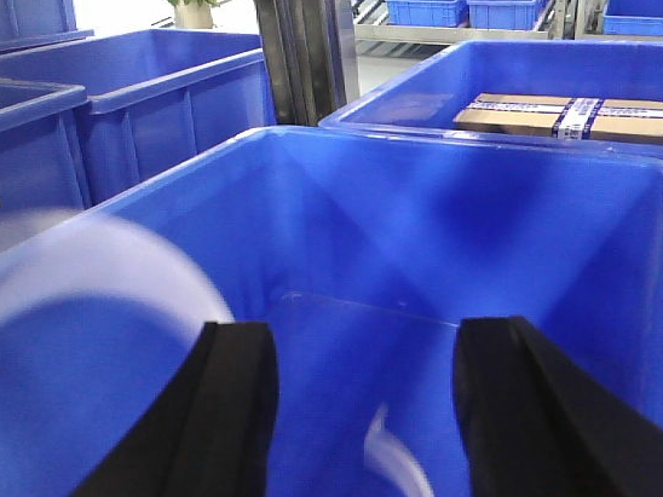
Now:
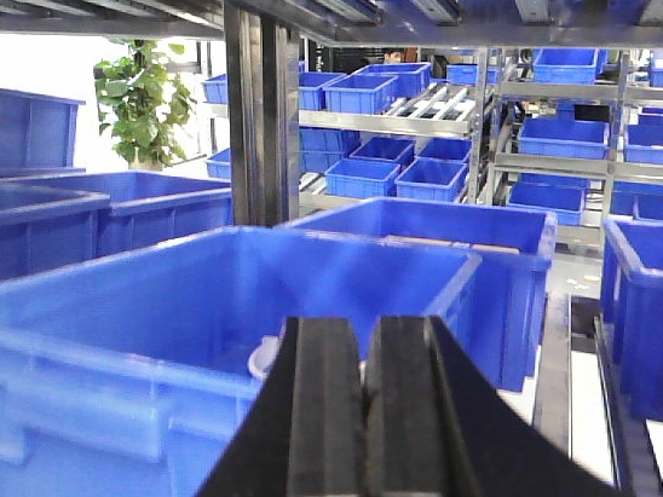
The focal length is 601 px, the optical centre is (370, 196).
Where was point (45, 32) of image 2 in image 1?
out of view
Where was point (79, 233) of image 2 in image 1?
[55, 145]
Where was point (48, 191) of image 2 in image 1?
[10, 86]
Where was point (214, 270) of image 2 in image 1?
[236, 200]
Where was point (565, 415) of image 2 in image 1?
out of view
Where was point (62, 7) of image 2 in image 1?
out of view
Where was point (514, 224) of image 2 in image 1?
out of view
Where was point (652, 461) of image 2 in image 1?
out of view
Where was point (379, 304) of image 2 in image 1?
[493, 239]
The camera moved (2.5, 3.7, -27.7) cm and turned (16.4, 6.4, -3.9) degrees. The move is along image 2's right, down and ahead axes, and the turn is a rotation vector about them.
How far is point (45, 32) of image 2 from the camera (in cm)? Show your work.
Match in image 1: out of view, so can't triangulate
Depth by eye ≈ 125.9 cm
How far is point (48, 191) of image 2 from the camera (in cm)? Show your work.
Match in image 1: (10, 86)
Lens distortion: small
Corrected for the turn = (10, 86) rotated by (-16.4, -6.4, 3.9) degrees = (-78, 230)
Shift in x = -78 - 48 = -126 px
Pixels from centre = -78 - 370 = -448 px
Depth = (focal length * move right - pixels from centre * move ahead) / shift = (601 * 2.5 - (-448) * (-27.7)) / (-126) = (1502.5 - 12409.6) / (-126) = -10907.1 / (-126) = 86.6 cm
